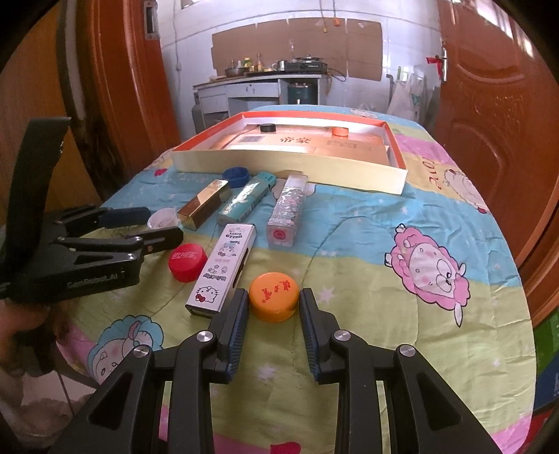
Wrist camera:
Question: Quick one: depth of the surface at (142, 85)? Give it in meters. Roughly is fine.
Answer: The depth is 0.25 m.

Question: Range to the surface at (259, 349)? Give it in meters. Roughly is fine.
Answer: Estimated at 0.11 m.

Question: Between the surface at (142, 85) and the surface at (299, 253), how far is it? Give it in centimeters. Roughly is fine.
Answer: Straight line: 39 cm.

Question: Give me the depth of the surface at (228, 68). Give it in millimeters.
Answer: About 1805 mm from the camera.

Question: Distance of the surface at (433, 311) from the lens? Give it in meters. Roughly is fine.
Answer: Maybe 0.11 m.

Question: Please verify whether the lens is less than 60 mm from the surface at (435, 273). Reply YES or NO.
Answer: NO

